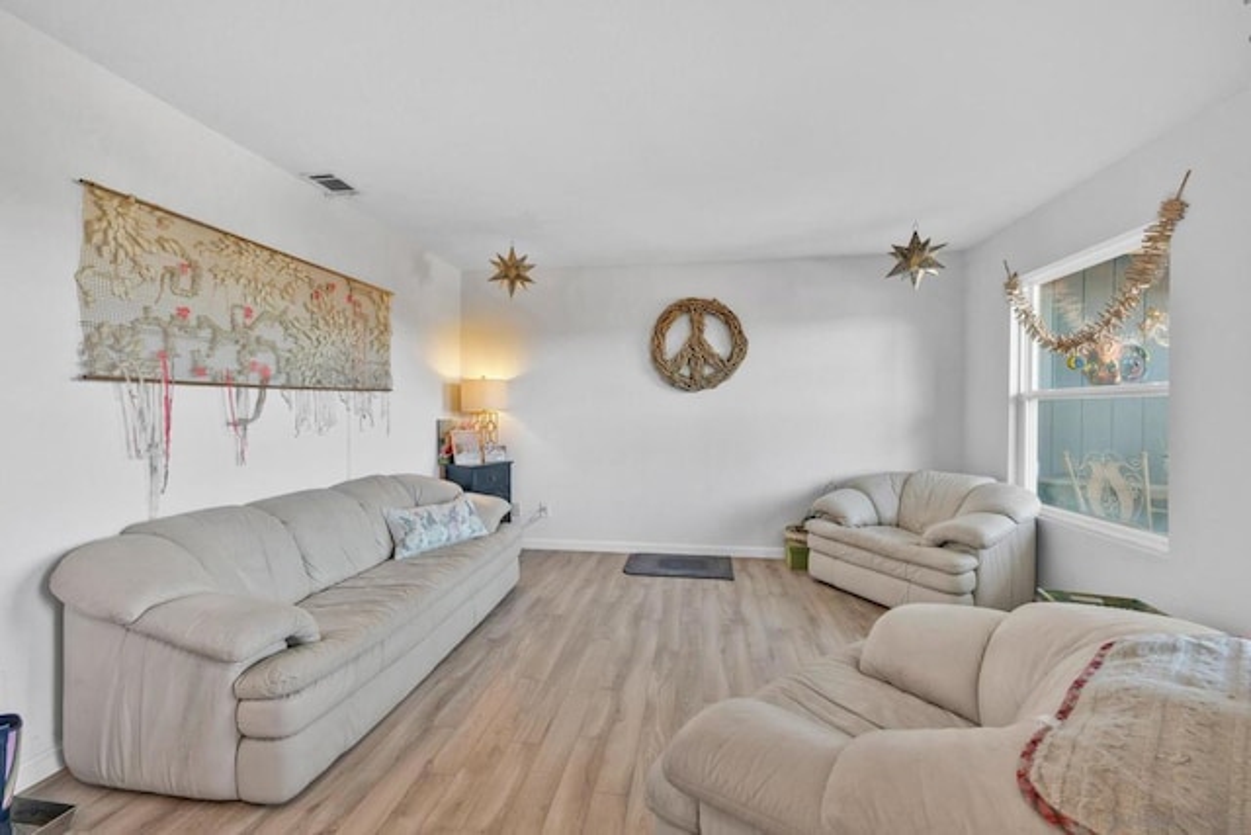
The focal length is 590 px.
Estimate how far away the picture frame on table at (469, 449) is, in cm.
502.7
